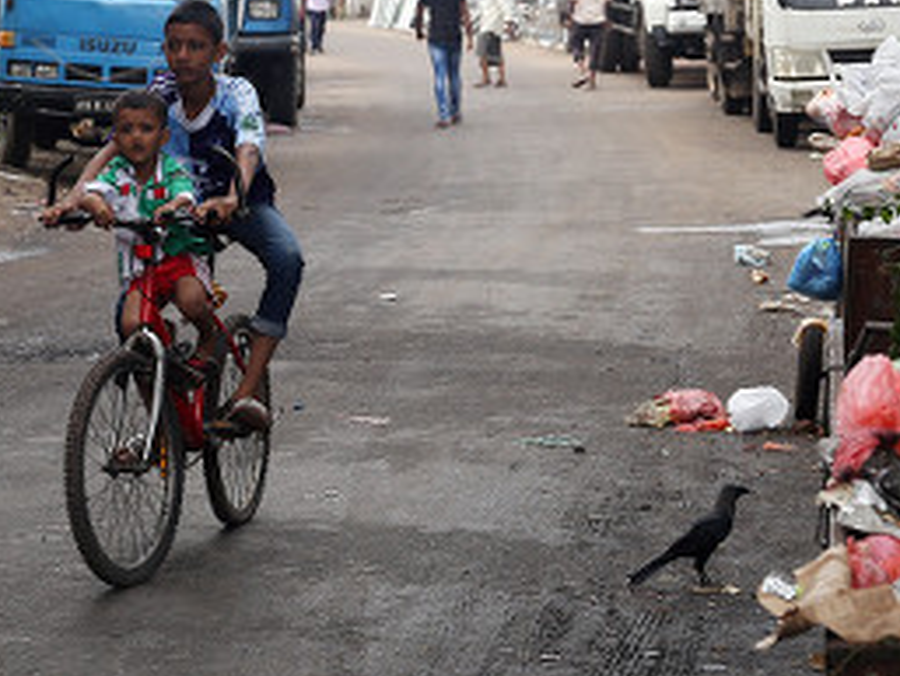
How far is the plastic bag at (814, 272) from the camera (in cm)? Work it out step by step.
Edge pixels: (821, 236), (821, 301)
Physical size: about 26.0 cm
Size in pixels = 301 - 236 = 65 px
Focal length: about 2420 px
Distance = focal length * physical size / size in pixels = 2420 * 26.0 / 65 = 968.0 cm
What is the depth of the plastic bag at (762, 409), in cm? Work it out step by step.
Edge pixels: (726, 409), (791, 409)
Physical size: about 25.9 cm
Size in pixels = 791 - 726 = 65 px
Distance = focal length * physical size / size in pixels = 2420 * 25.9 / 65 = 964.3 cm
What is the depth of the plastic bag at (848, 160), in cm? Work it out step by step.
Edge pixels: (822, 172), (874, 143)
Physical size: about 23.9 cm
Size in pixels = sqrt((874 - 822)^2 + (172 - 143)^2) = 60 px
Distance = focal length * physical size / size in pixels = 2420 * 23.9 / 60 = 964.0 cm
